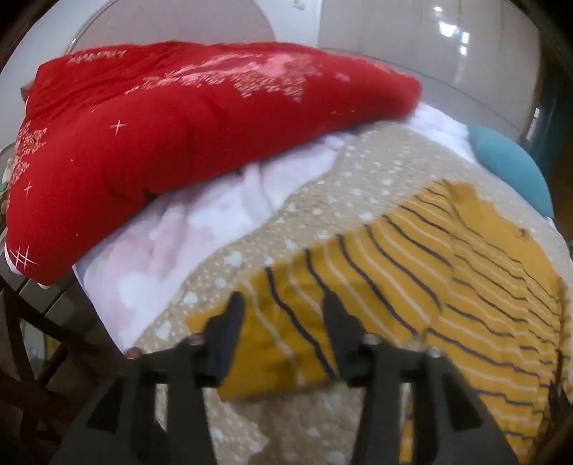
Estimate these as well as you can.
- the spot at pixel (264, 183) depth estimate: 303 millimetres
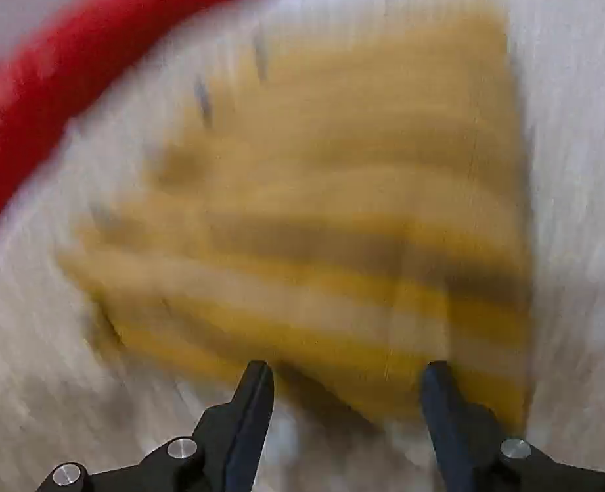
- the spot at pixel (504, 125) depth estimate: 135 millimetres
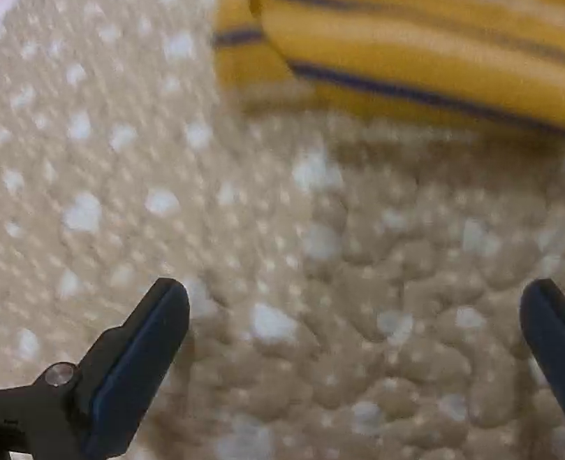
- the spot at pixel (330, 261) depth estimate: 134 millimetres
